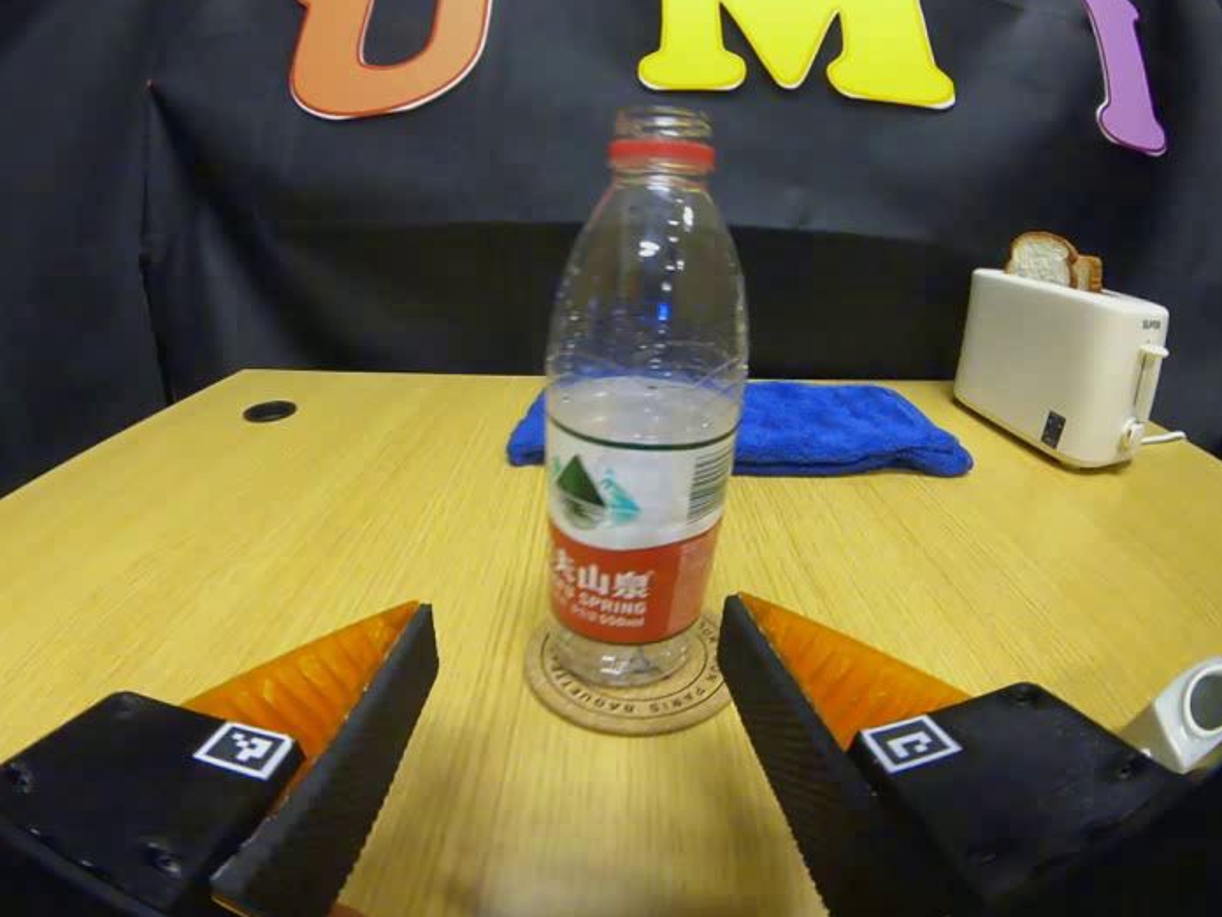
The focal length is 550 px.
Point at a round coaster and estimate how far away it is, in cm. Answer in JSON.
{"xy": [662, 705], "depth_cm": 15.9}
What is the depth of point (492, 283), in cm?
52.1
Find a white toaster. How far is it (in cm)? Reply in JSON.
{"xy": [1059, 362], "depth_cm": 30.9}
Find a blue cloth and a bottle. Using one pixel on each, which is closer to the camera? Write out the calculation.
Blue cloth: pixel (848, 429), depth ≈ 36.1 cm
Bottle: pixel (646, 318), depth ≈ 13.1 cm
Depths: 13.1 < 36.1
Closer: bottle
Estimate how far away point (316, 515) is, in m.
0.286
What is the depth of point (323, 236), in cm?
52.8
